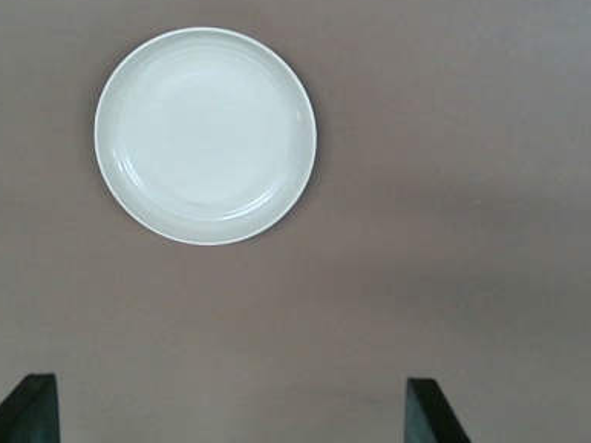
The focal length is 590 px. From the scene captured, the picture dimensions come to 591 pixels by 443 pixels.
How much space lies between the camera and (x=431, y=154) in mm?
563

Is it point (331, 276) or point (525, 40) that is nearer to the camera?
point (525, 40)

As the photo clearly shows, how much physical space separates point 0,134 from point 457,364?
1.675ft

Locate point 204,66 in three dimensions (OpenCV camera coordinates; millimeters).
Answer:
(-82, -139, 520)

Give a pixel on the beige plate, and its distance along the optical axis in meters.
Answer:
(205, 137), 0.544 meters

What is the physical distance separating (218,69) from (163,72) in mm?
50

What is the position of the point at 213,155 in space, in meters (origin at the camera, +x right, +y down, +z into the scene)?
(-0.077, -0.062, 0.550)

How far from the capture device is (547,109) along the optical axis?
1.813 ft

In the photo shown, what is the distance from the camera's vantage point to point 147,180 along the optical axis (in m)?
0.554

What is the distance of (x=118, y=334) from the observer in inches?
24.17

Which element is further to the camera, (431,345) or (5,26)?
(431,345)

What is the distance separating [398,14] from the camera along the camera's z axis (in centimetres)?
52.0

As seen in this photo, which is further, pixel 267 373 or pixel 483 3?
pixel 267 373

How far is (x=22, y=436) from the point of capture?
0.425ft

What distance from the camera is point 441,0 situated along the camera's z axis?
0.517 meters

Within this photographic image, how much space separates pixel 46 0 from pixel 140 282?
280mm

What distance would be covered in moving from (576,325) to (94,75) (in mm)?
540

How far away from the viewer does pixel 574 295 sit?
61.6cm
